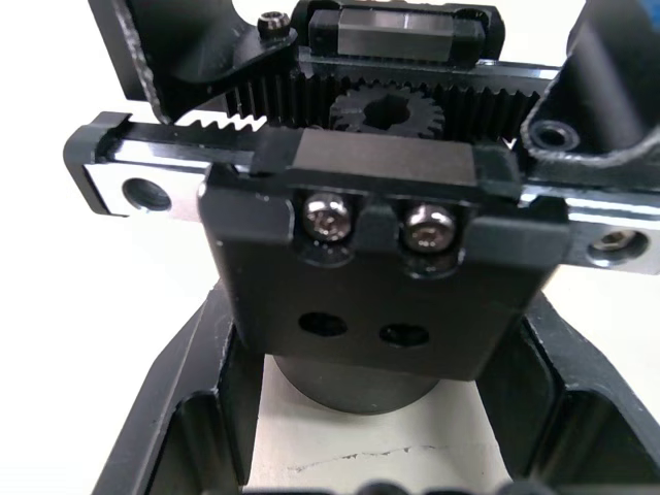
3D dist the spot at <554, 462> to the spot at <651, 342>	2.4 inches.
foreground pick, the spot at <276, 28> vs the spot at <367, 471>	The spot at <276, 28>.
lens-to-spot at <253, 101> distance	2.7 inches.
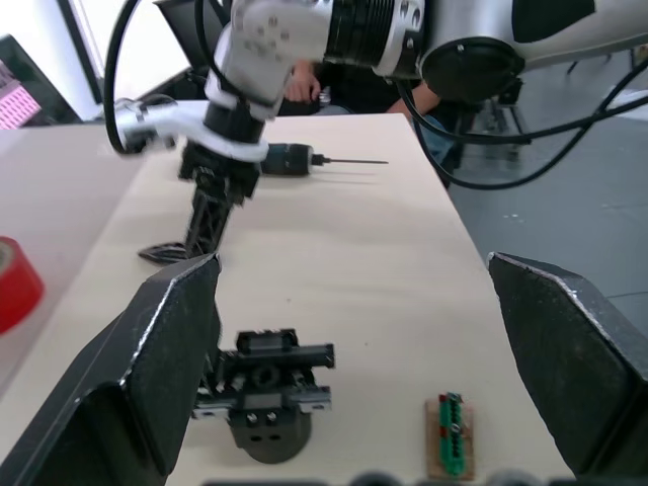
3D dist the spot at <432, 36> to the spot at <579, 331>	9.8 inches.
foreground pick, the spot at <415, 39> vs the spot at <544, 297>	The spot at <544, 297>.
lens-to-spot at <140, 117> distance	12.3 inches.
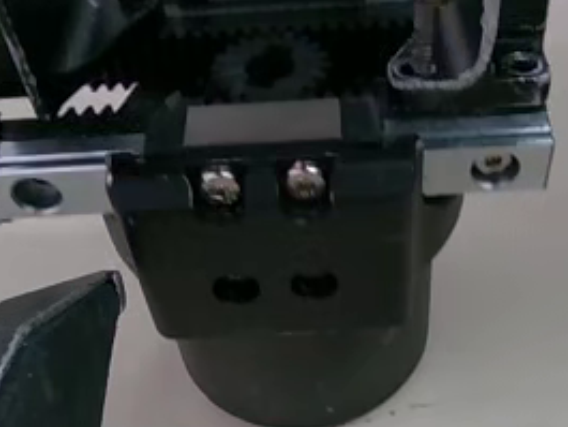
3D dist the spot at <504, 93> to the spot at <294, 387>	2.3 inches.
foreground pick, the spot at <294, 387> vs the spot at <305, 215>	The spot at <305, 215>.
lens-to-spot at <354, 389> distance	5.3 inches.
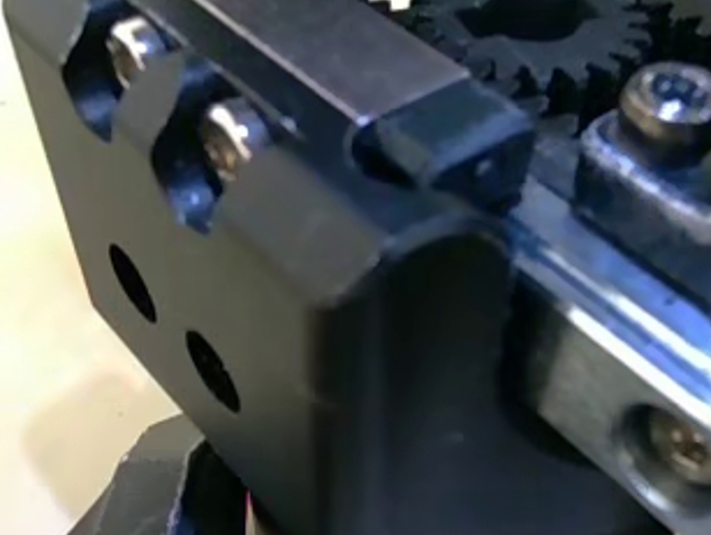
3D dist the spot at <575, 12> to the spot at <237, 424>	1.4 inches.
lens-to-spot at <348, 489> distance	2.2 inches.
